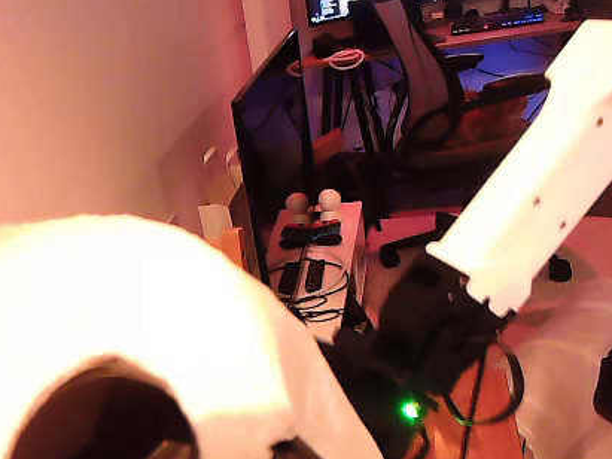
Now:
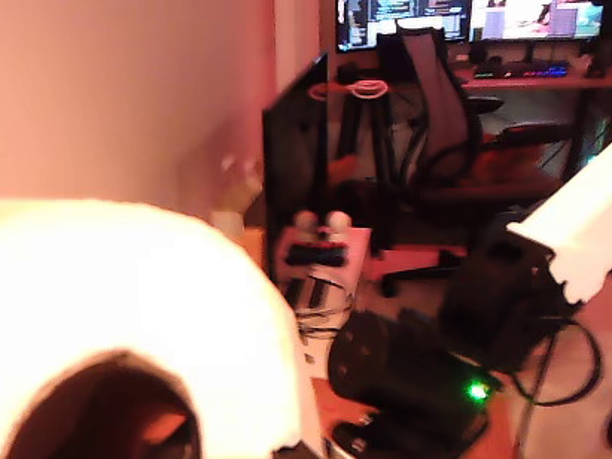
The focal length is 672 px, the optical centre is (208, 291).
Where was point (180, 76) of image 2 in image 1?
[149, 75]
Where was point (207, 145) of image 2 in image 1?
[186, 139]
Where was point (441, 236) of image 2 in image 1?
[436, 198]
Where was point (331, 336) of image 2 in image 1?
[331, 317]
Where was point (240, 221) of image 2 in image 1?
[226, 213]
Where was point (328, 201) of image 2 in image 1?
[318, 179]
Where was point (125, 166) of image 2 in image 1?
[102, 174]
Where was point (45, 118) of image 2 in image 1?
[11, 139]
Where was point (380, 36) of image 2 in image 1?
[352, 3]
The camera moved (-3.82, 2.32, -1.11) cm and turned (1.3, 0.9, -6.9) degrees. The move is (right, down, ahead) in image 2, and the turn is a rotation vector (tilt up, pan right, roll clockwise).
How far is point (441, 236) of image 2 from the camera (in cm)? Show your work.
Match in image 1: (436, 198)
Lens distortion: small
Without the rotation = (436, 198) rotated by (-1.3, -0.9, 6.9) degrees = (432, 241)
Parallax in x = 432 - 441 = -9 px, too small to triangulate
Depth by eye ≈ 229.2 cm
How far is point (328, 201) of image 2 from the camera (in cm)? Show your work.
Match in image 1: (318, 179)
Lens distortion: small
Without the rotation = (318, 179) rotated by (-1.3, -0.9, 6.9) degrees = (319, 208)
Parallax in x = 319 - 328 = -9 px, too small to triangulate
Depth by eye ≈ 234.3 cm
